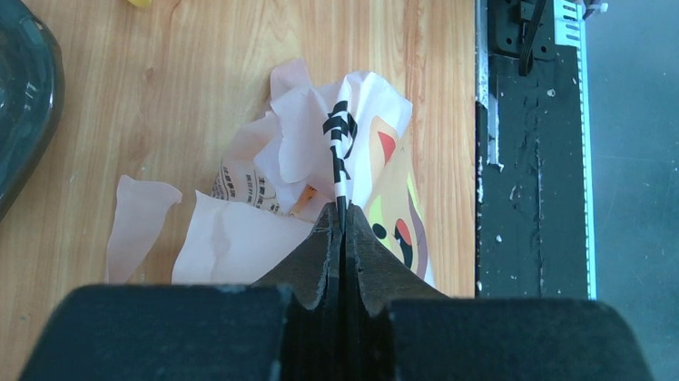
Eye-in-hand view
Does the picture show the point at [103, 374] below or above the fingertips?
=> Below
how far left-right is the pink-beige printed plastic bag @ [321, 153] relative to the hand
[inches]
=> Left: 0.3 in
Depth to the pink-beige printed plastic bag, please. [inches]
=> 5.4 in
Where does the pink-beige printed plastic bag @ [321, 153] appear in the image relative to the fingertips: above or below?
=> Above
